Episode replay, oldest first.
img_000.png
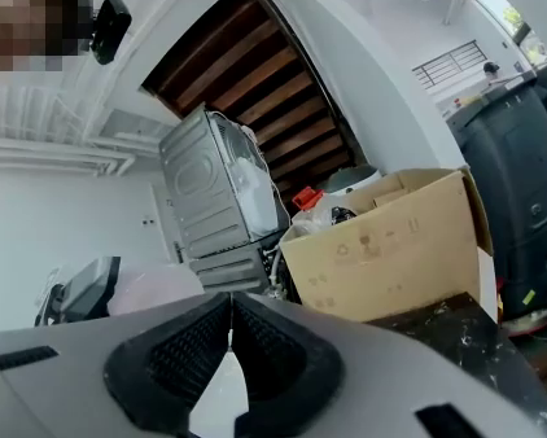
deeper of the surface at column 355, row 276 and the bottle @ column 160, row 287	the surface at column 355, row 276
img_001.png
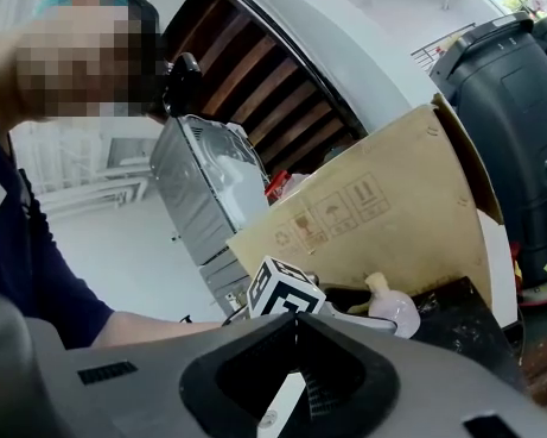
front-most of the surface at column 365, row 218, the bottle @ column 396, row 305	the bottle @ column 396, row 305
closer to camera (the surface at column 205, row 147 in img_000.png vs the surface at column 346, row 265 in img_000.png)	the surface at column 346, row 265 in img_000.png
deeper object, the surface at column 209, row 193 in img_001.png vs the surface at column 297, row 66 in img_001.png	the surface at column 297, row 66 in img_001.png
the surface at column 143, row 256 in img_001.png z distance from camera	80.0 inches
